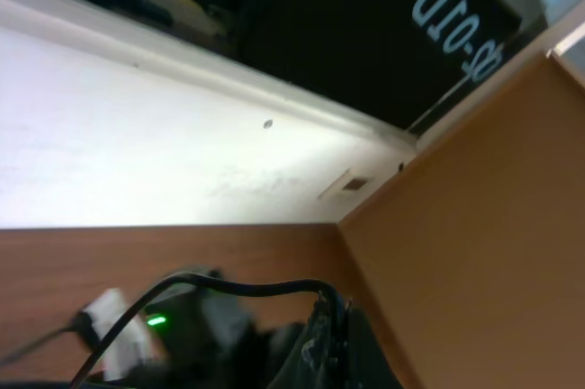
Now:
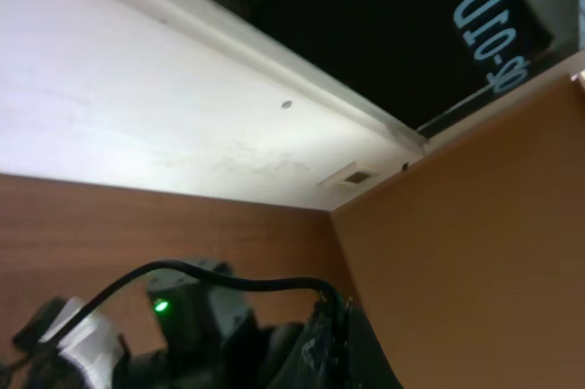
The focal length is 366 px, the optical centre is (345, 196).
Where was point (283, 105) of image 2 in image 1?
[265, 125]
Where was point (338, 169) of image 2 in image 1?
[334, 180]
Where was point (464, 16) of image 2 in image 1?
[423, 12]
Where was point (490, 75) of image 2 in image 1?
[464, 65]
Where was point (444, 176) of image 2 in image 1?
[440, 170]
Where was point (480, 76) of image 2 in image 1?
[454, 68]
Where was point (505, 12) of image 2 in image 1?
[464, 1]
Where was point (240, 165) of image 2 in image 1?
[237, 189]
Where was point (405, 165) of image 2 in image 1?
[401, 165]
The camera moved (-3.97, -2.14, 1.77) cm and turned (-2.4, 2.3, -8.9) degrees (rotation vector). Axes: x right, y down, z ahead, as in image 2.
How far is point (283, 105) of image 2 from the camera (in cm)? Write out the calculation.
Match in image 1: (265, 125)
Lens distortion: small
Without the rotation = (265, 125) rotated by (2.4, -2.3, 8.9) degrees = (262, 95)
Shift in x = 262 − 283 = -21 px
Pixels from centre = 262 − 345 = -83 px
Depth = (focal length × move right − pixels from centre × move ahead) / shift = (366 × (-3.97) − (-83) × 1.77) / (-21) = (-1453.02 − (-146.91)) / (-21) = -1306.11 / (-21) = 62.2 cm
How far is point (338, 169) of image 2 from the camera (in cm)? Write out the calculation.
Match in image 1: (334, 180)
Lens distortion: small
Without the rotation = (334, 180) rotated by (2.4, -2.3, 8.9) degrees = (323, 162)
Shift in x = 323 − 338 = -15 px
Pixels from centre = 323 − 345 = -22 px
Depth = (focal length × move right − pixels from centre × move ahead) / shift = (366 × (-3.97) − (-22) × 1.77) / (-15) = (-1453.02 − (-38.94)) / (-15) = -1414.08 / (-15) = 94.3 cm
